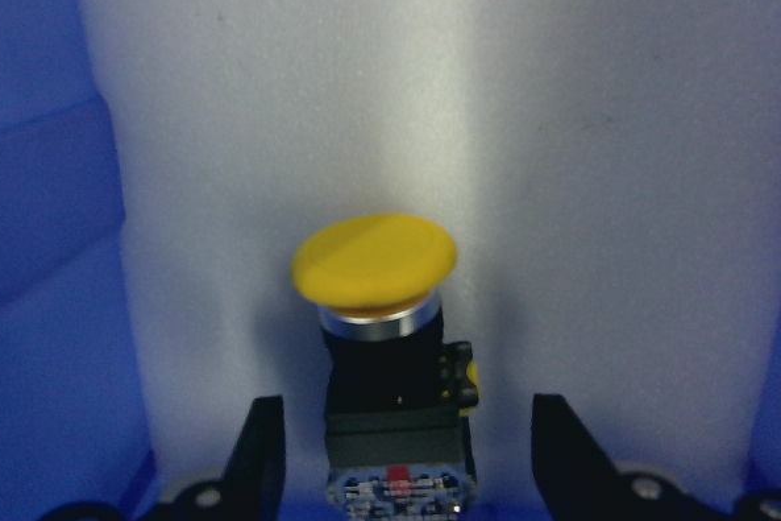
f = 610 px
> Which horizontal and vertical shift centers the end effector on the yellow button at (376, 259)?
8 mm to the left; 44 mm up
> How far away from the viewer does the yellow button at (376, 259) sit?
155 mm
